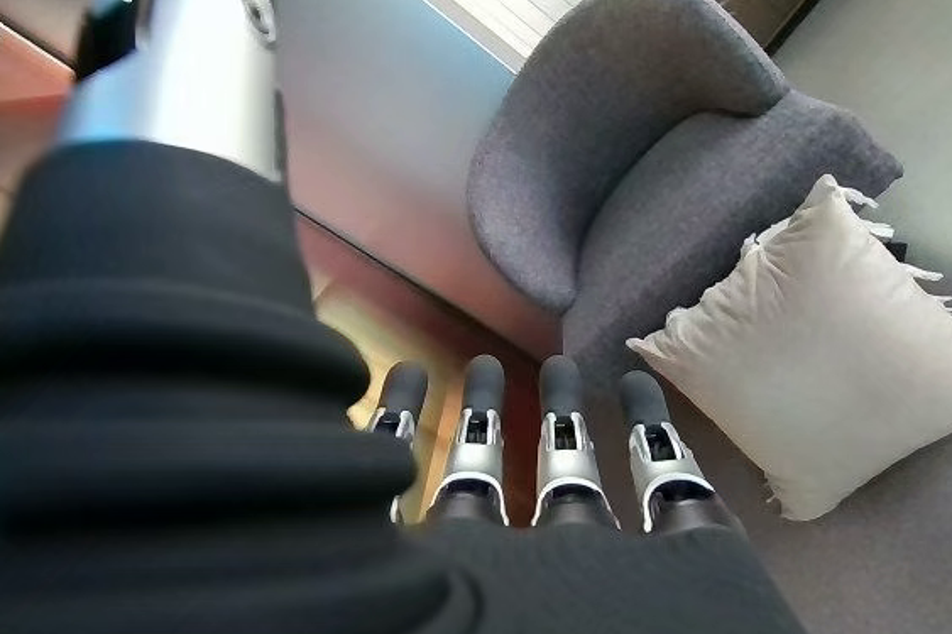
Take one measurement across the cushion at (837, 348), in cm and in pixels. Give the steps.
Real size ≈ 37.3 cm
Opposite edges: (748, 244), (920, 446)
Apparent size = √((920 - 748)² + (446 - 244)²) = 265 px
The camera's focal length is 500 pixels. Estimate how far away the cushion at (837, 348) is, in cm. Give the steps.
Distance = focal length × real size / apparent size = 500 × 37.3 / 265 = 70.4 cm
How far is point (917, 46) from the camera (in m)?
1.222
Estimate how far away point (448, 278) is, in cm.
174.7
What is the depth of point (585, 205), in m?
1.290
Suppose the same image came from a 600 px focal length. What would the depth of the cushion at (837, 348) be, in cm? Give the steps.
Distance = focal length × real size / apparent size = 600 × 37.3 / 265 = 84.5 cm
